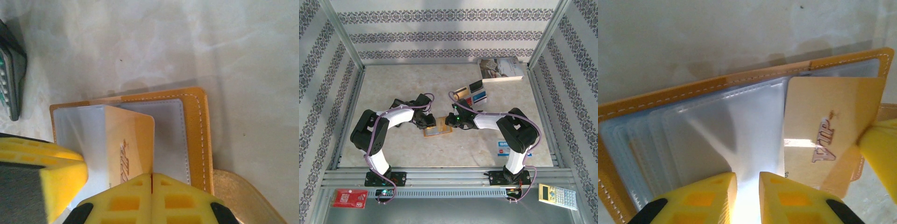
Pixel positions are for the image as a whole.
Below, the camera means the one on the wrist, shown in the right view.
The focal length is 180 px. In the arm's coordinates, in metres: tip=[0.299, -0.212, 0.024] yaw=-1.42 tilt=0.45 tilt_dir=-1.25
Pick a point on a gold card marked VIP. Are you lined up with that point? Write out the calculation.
Gold card marked VIP: pixel (822, 126)
Going straight down, the gripper lands at: (741, 174)
Offset right in the picture ≈ 0.045 m
Offset up in the picture ≈ 0.024 m
Picture right, in the arm's axes = (cos(yaw), sin(yaw)) = (cos(-1.42), sin(-1.42)) = (0.150, -0.989)
Picture up, in the arm's axes = (-sin(yaw), cos(yaw)) = (0.989, 0.150)
Move = offset right × picture right + offset up × picture up = 0.045 × (0.150, -0.989) + 0.024 × (0.989, 0.150) = (0.030, -0.041) m
New position = tip + move = (0.299, -0.212) + (0.030, -0.041) = (0.329, -0.253) m
Distance to move = √(0.030² + (-0.041)²) = 0.051 m
Lined up (within 0.02 m)? 0.051 ≥ 0.02, so no
